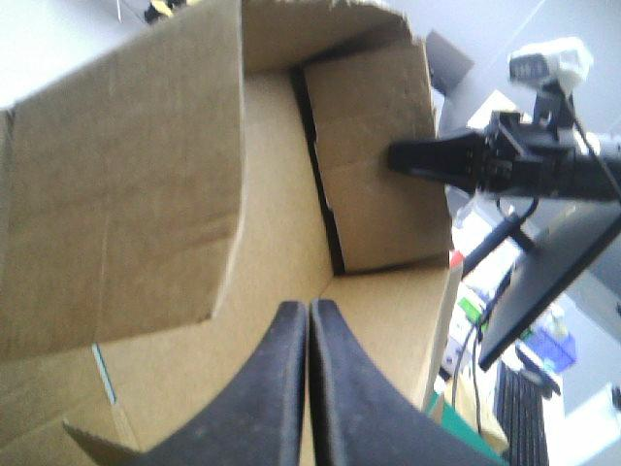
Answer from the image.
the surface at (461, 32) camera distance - 437.2 cm
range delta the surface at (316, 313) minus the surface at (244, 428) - 4.1 cm
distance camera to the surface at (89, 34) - 337.1 cm
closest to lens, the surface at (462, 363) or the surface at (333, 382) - the surface at (333, 382)
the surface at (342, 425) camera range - 6.7 cm
